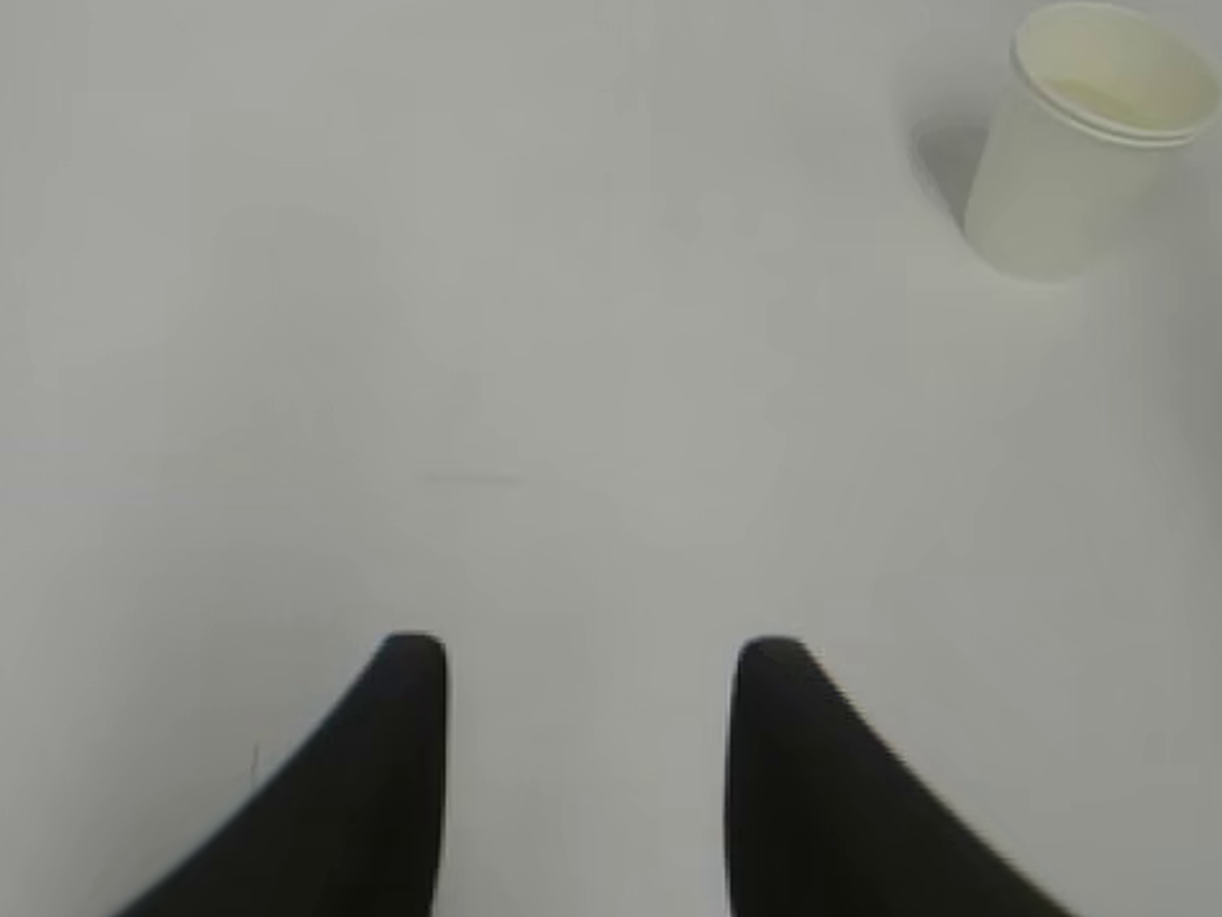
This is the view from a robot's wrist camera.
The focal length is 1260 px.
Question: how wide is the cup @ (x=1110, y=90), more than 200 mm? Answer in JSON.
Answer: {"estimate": false}

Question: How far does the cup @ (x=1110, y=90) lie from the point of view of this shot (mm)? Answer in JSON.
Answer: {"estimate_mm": 483}

